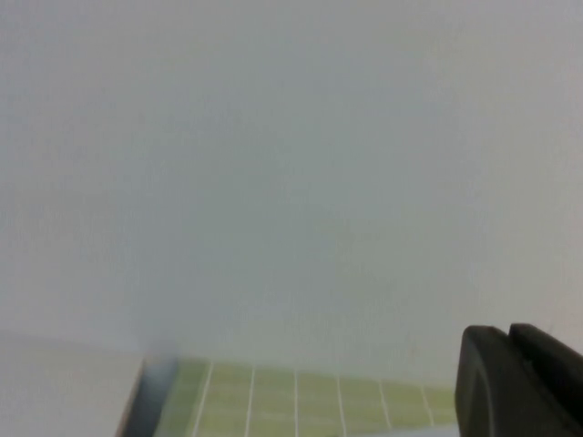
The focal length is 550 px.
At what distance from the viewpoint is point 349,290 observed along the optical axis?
0.535 meters

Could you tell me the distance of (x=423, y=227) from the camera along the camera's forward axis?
513 mm

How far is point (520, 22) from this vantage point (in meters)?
0.452

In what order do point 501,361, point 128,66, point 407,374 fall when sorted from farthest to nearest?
point 407,374 → point 128,66 → point 501,361

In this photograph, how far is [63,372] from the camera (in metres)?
0.516

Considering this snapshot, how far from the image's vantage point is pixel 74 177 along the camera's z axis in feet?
1.607

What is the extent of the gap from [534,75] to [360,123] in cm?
15.0

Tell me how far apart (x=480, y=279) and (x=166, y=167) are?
0.314m

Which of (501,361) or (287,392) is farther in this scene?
(287,392)

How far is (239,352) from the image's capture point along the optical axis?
1.835 feet

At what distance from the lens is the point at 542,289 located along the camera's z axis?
0.540m

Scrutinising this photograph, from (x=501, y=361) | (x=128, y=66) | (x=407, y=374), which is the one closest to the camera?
(x=501, y=361)

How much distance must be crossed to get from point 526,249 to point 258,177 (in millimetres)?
263

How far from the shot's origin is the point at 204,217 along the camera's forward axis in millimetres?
504

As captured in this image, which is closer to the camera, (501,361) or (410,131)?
(501,361)

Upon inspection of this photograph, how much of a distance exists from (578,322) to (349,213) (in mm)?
262

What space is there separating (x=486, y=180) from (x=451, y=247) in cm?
7.0

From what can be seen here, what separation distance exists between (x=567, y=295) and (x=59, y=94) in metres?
0.504

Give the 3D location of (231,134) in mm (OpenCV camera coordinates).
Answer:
(-49, -80, 477)

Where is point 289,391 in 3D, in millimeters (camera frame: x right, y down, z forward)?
(1, 161, 538)

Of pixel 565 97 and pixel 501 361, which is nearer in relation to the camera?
pixel 501 361

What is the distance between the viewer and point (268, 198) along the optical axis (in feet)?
1.635

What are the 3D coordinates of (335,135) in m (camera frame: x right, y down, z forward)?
(0.041, -0.079, 0.479)
